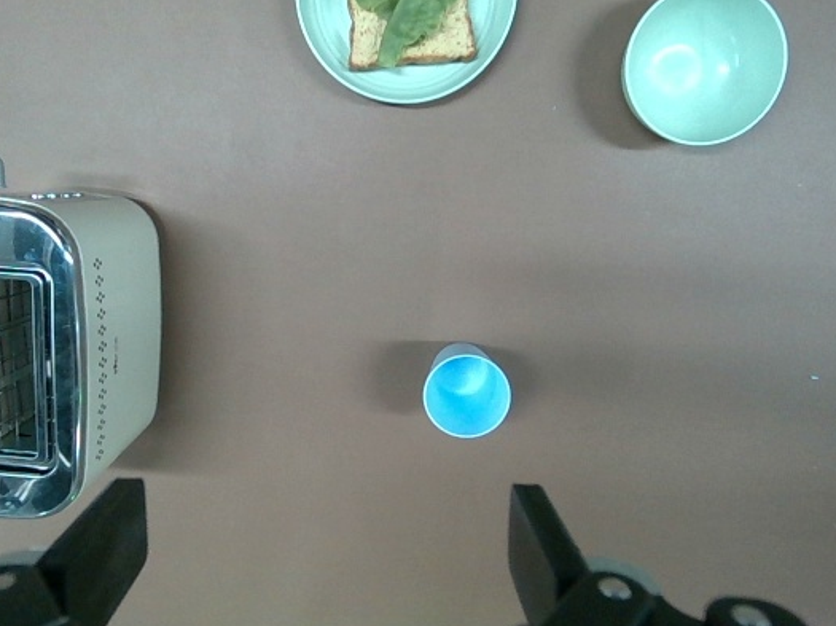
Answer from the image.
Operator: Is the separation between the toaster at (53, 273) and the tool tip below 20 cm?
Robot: Nope
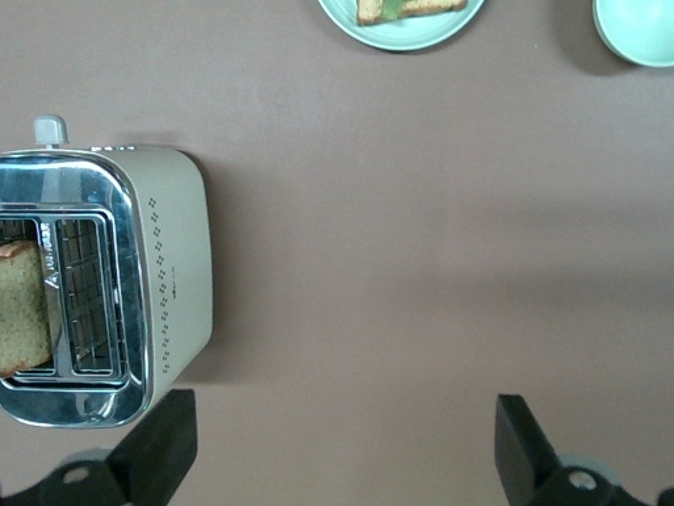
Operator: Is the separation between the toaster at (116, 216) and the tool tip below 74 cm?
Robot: Yep
